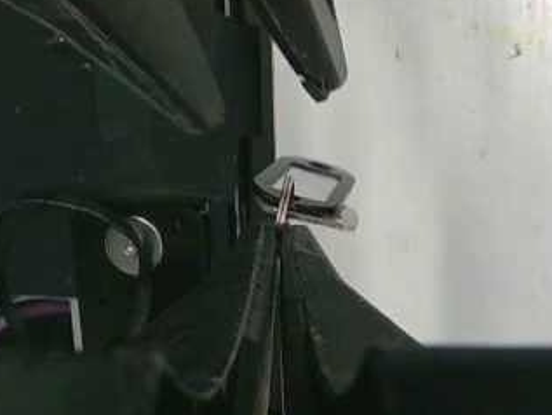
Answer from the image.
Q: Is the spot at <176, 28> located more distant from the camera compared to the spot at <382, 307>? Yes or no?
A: No.
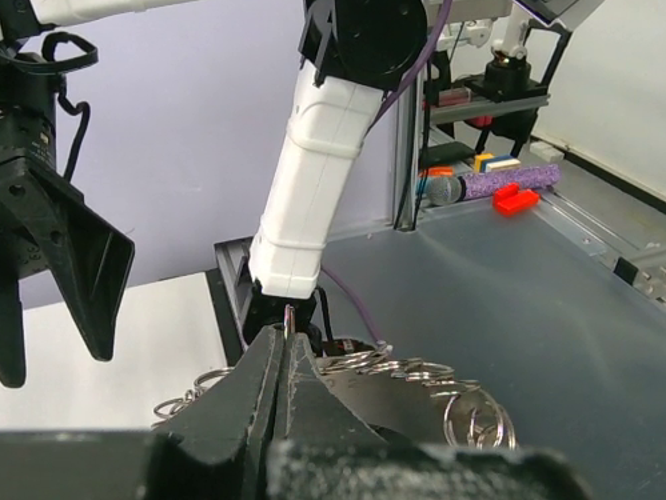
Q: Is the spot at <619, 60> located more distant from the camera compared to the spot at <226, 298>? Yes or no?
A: Yes.
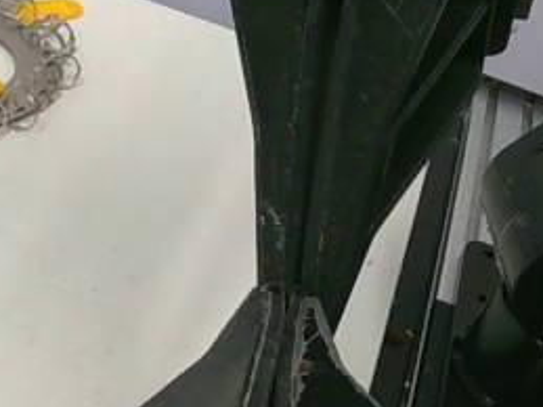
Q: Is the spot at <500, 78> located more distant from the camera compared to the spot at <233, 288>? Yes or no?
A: Yes.
